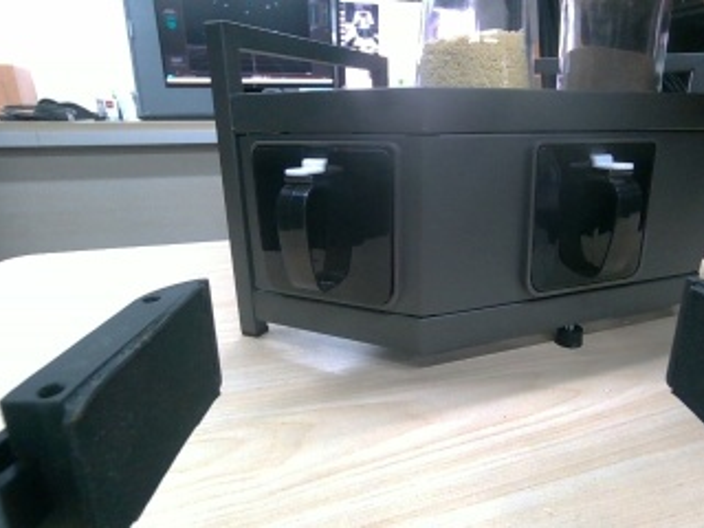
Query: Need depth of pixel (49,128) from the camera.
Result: 54.8 in
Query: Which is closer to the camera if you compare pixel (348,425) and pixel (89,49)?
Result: pixel (348,425)
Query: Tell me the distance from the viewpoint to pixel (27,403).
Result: 2.4 in
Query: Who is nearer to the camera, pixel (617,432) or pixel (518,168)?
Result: pixel (617,432)
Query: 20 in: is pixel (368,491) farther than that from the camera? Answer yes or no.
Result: no
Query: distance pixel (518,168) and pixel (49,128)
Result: 58.6 in
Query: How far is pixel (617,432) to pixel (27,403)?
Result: 9.7 in
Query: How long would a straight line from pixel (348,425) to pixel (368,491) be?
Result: 1.9 in
